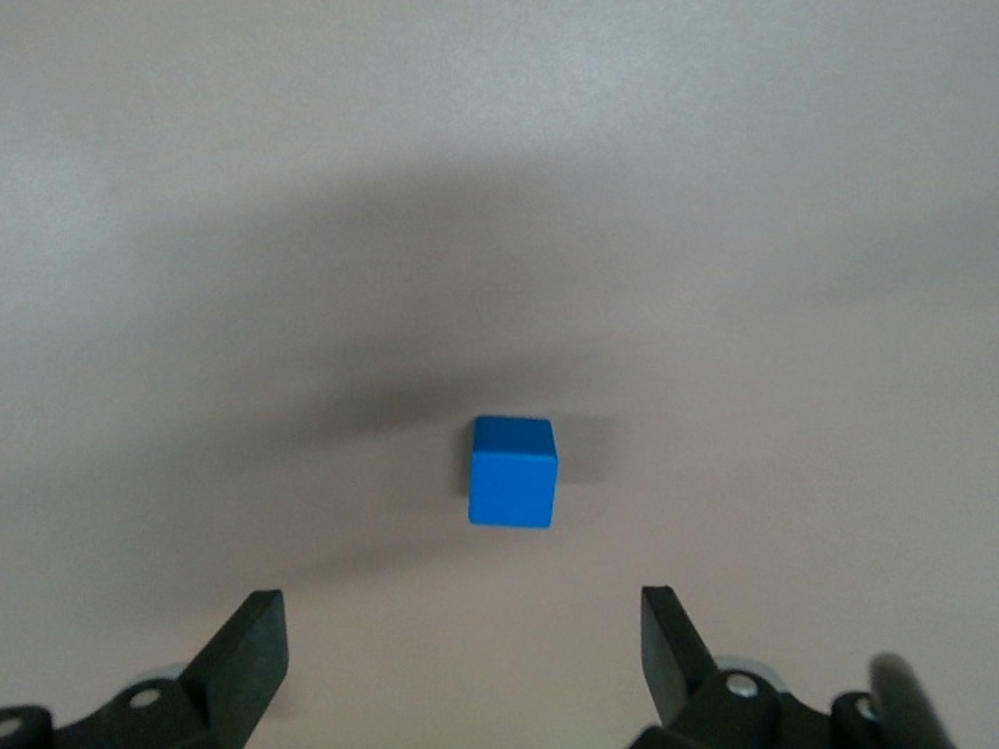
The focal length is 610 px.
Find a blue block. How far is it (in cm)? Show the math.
Position in the image: (512, 470)
Edge pixels: (513, 417), (513, 526)
Apparent size = 526 - 417 = 109 px
Physical size ≈ 6.8 cm
Distance = focal length · physical size / apparent size = 610 · 6.8 / 109 = 38.1 cm
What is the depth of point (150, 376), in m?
0.377
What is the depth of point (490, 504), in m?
0.358
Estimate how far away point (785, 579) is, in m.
0.440
